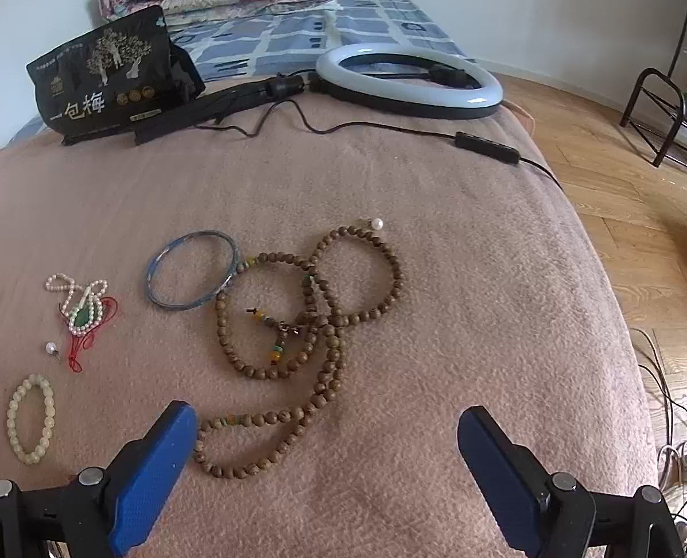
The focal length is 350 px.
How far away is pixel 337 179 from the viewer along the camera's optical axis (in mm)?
287

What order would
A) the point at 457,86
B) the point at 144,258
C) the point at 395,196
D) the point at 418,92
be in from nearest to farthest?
the point at 144,258 → the point at 395,196 → the point at 418,92 → the point at 457,86

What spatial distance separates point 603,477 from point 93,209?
465 millimetres

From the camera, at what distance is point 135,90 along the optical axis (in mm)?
318

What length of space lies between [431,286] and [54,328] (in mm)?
278

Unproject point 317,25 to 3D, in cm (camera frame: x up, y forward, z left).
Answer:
(60.3, 67.9, 5.2)

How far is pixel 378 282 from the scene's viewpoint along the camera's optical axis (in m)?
0.22

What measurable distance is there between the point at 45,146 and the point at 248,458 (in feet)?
1.86

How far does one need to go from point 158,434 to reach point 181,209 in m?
0.23

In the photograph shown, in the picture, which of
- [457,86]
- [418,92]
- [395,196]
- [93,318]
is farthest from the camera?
[457,86]

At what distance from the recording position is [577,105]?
3.979ft

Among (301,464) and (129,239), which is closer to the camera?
(301,464)

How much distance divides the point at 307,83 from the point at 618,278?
0.77m

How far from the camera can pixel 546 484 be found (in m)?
0.07

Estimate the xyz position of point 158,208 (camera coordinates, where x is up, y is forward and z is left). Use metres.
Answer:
(0.064, 0.272, 0.159)

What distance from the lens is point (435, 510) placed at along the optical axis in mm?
144

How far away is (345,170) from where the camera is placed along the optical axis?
0.971ft

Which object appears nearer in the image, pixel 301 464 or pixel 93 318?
pixel 301 464

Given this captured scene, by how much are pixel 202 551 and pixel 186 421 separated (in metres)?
0.10

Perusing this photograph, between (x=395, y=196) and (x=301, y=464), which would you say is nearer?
(x=301, y=464)

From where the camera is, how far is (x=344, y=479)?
15.5 cm

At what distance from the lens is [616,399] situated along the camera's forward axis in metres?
0.18

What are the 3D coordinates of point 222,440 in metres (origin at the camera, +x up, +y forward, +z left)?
(-0.084, 0.165, 0.064)
